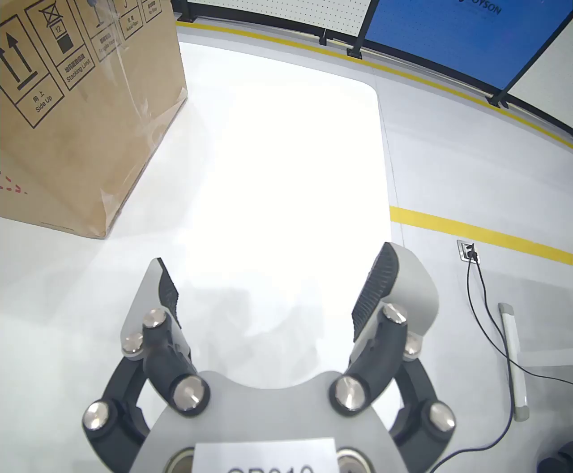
1. How far does the camera sit from the point at (297,160)? (in millimeters) Answer in JSON.
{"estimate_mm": 282}
2. Let me know the depth of the point at (378,247). (in millimeters) Answer in JSON.
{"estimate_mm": 242}
3. Camera distance of the point at (491,294)? (in millimeters) Answer in JSON.
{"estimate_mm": 1017}
4. What depth would a depth sensor at the camera report for the point at (434,255)? (in millimeters) Answer in JSON.
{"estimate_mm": 1080}
5. From the viewpoint of this shot, is the point at (440,35) under 1000 mm away? Answer in JSON.
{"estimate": false}
6. Give the 3D distance separating the point at (440,35) and the point at (491,294). (in millimeters) Answer in JSON.
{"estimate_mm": 2139}
7. Depth comparison between the point at (386,370) and the point at (401,29): which is farther? Answer in JSON.
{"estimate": "point at (401,29)"}
